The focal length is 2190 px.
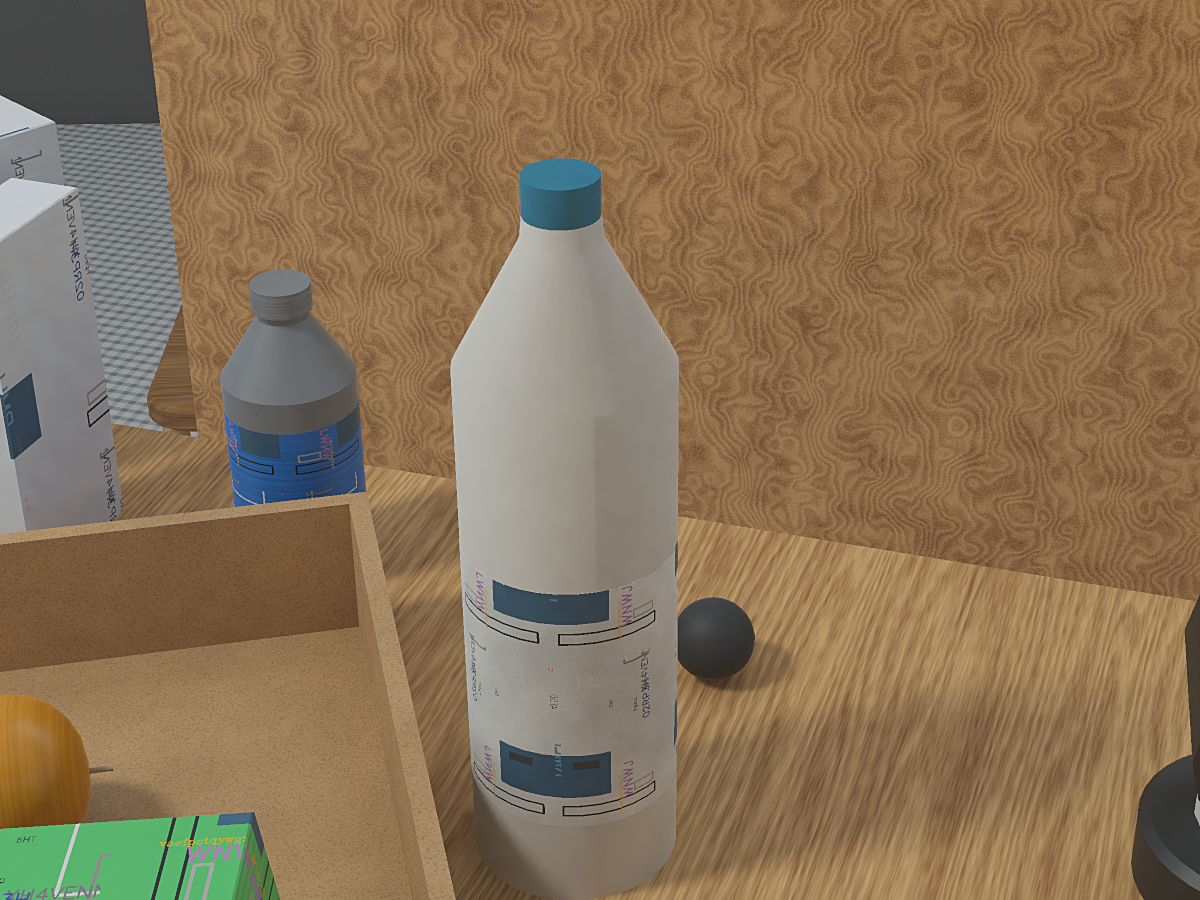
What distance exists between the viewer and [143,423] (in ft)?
10.224

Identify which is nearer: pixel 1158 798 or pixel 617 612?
pixel 617 612

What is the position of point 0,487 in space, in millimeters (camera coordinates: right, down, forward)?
(-301, 19, 1101)

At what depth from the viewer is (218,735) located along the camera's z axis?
101.8 cm

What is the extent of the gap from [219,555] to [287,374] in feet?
0.307

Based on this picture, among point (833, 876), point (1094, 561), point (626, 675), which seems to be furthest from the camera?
point (1094, 561)

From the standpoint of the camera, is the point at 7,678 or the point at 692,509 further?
the point at 692,509

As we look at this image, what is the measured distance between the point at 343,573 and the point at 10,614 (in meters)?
0.160

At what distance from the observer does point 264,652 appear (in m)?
1.075

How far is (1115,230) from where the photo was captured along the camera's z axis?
1297mm

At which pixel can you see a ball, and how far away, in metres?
(714, 638), 1.031 metres

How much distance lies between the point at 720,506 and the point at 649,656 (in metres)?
0.612

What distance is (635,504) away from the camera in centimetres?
83.4

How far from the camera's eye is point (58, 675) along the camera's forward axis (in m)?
1.061

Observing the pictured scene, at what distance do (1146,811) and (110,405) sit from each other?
2445 mm

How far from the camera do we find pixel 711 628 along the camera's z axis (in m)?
1.032

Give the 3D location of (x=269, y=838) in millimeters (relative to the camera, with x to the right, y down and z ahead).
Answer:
(-144, 169, 954)

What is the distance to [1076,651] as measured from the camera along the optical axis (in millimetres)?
1072
